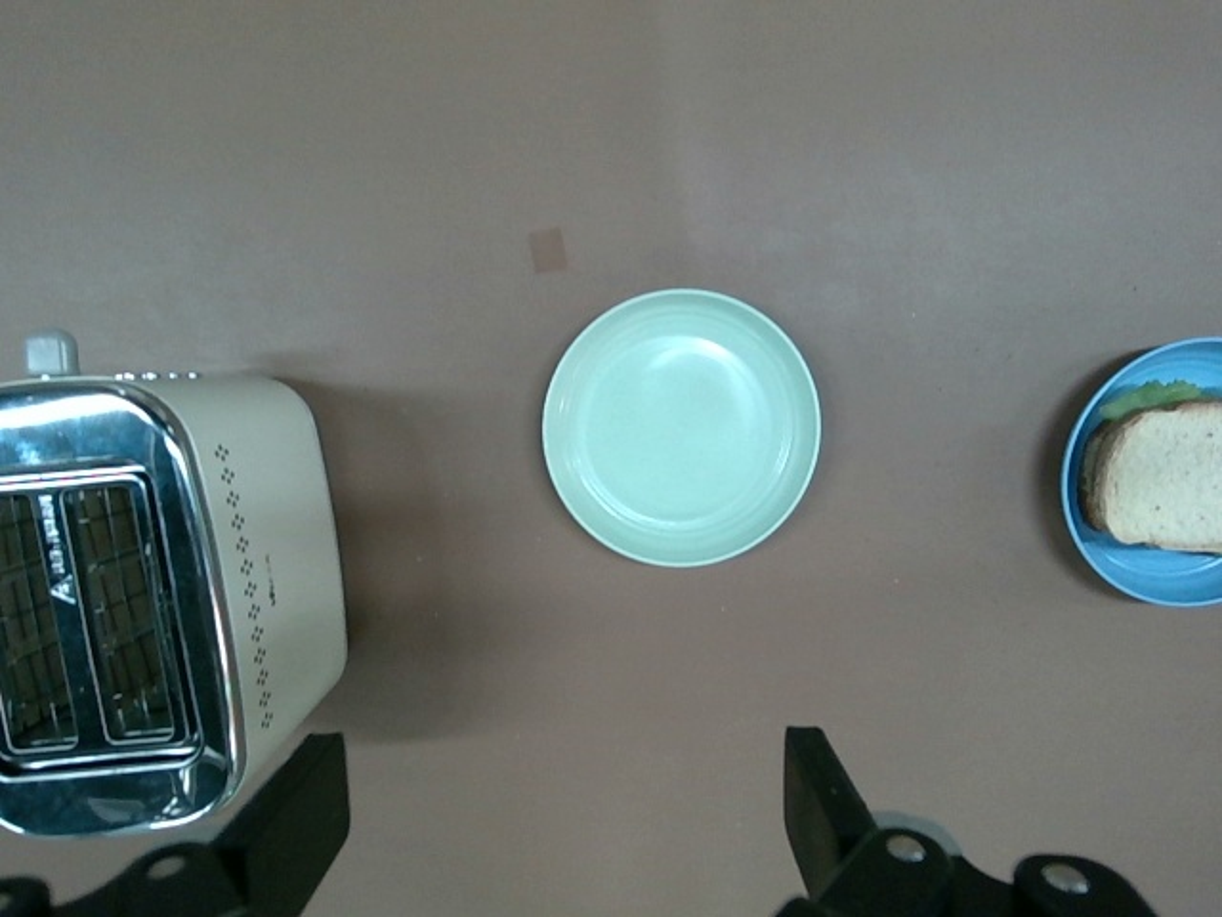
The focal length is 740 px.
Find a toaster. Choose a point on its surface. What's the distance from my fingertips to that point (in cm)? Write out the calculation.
Where the fingertips would meet: pixel (570, 746), depth ≈ 16.4 cm
Toaster: pixel (172, 591), depth ≈ 38.2 cm
Ahead = object depth − fingertip depth = 38.2 − 16.4 = 21.8 cm
Right of the fingertips ≈ -22.1 cm
Down from the fingertips ≈ 0.3 cm
Distance = √(ahead² + right² + down²) = √(21.8² + (-22.1)² + 0.3²) = 31.0 cm
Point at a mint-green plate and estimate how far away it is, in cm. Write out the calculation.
Pixel: (680, 409)
Opposite edges: (543, 428), (820, 428)
Size in the image = 820 − 543 = 277 px
Physical size ≈ 20.0 cm
Depth = focal length × physical size ÷ size in the image = 740 × 20.0 ÷ 277 = 53.4 cm
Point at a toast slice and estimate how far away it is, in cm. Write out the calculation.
Pixel: (1152, 463)
Opposite edges: (1150, 409), (1150, 545)
Size in the image = 545 − 409 = 136 px
Physical size ≈ 9.9 cm
Depth = focal length × physical size ÷ size in the image = 740 × 9.9 ÷ 136 = 53.9 cm
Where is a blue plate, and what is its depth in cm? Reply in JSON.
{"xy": [1165, 577], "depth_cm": 55.7}
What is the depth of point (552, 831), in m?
0.598
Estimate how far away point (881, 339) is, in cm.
54.4
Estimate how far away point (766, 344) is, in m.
0.530
